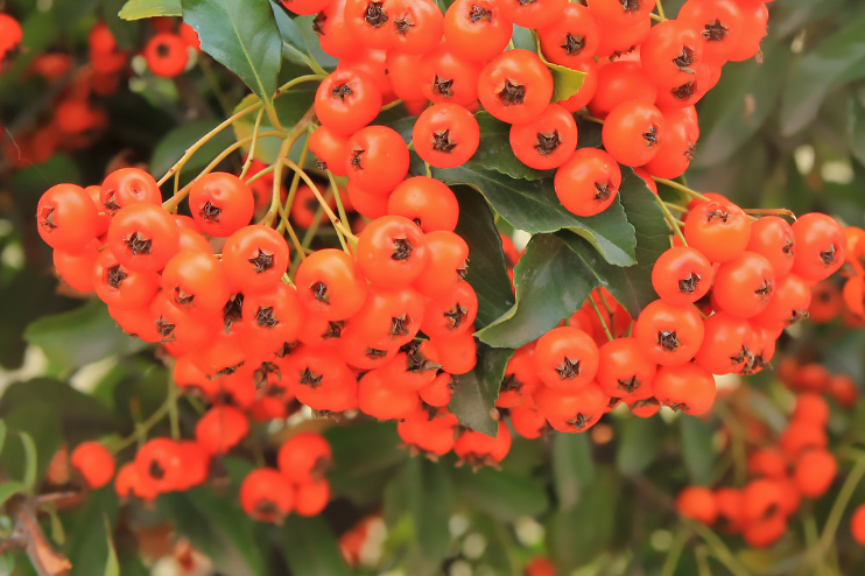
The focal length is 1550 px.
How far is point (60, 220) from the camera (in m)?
0.148
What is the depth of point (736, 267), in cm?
15.3
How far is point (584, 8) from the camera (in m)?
0.145
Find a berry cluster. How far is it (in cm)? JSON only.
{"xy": [676, 325], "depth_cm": 15.1}
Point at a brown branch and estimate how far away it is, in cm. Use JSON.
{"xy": [53, 575], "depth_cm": 18.0}
